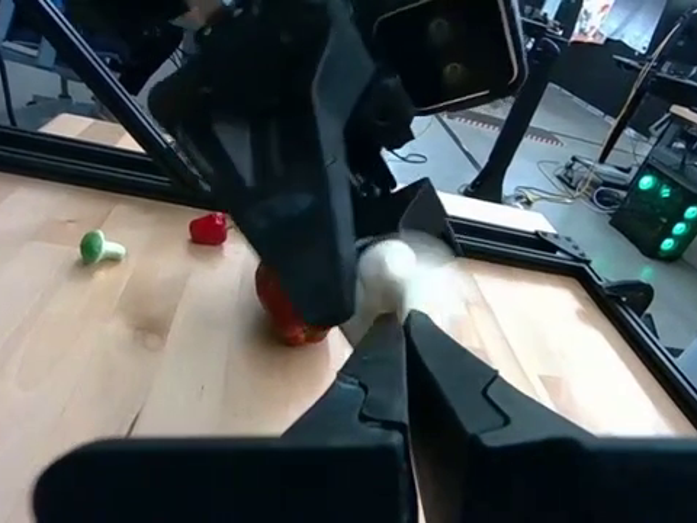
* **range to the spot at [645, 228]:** 3135 mm
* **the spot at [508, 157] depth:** 2885 mm
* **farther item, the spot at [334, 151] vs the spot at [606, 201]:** the spot at [606, 201]
